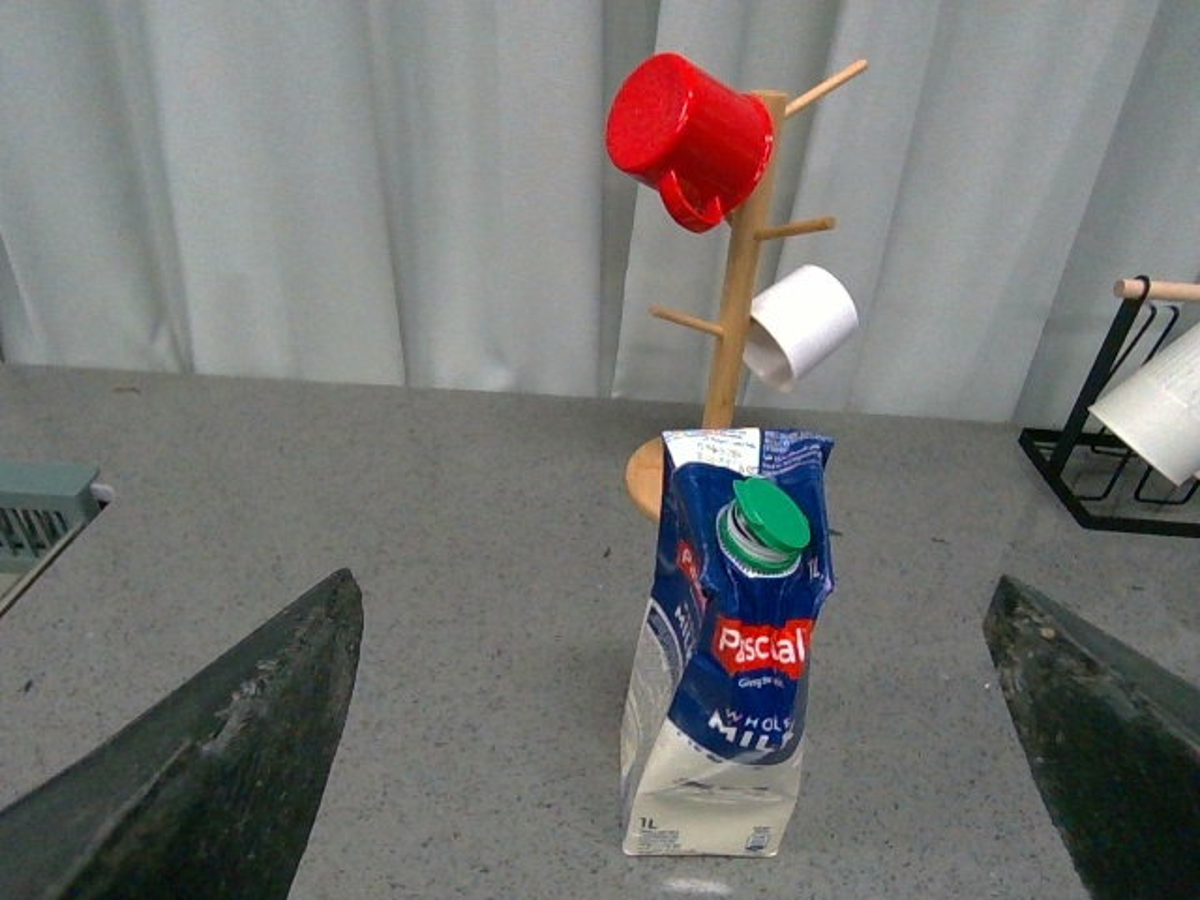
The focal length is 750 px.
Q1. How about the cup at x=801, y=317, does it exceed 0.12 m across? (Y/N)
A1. N

